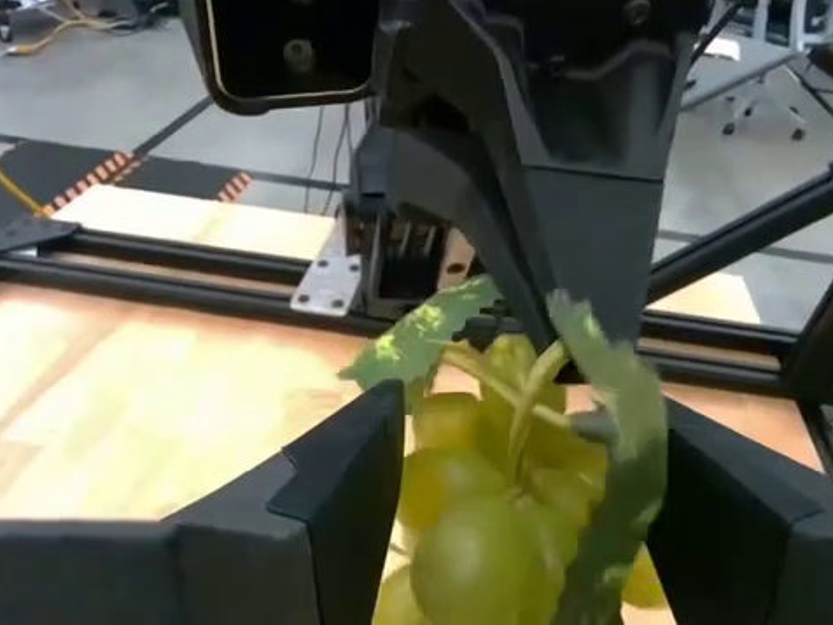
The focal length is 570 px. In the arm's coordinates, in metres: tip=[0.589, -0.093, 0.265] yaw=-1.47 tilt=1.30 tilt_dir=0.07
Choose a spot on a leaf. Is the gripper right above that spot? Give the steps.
Leaf: pixel (627, 468)
Spot straight below the gripper: (508, 414)
Error right in the image: about 0.012 m
Error up in the image: about -0.025 m
Image right, in the arm's axes = (cos(yaw), sin(yaw)) = (cos(-1.47), sin(-1.47)) = (0.101, -0.995)
Image up, in the arm's axes = (-sin(yaw), cos(yaw)) = (0.995, 0.101)
Move = error right * image right + error up * image up = 0.012 * (0.101, -0.995) + (-0.025) * (0.995, 0.101) = (-0.024, -0.014) m
New position = tip + move = (0.589, -0.093) + (-0.024, -0.014) = (0.565, -0.107) m
Length of the move = sqrt((-0.024)^2 + (-0.014)^2) = 0.028 m
Lined up (within 0.02 m)? 0.028 >= 0.02, so no
